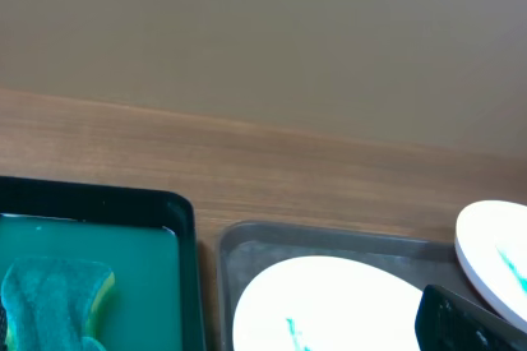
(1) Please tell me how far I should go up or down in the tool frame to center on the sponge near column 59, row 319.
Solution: down by 119 millimeters
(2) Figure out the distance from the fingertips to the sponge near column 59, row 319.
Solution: 183 millimeters
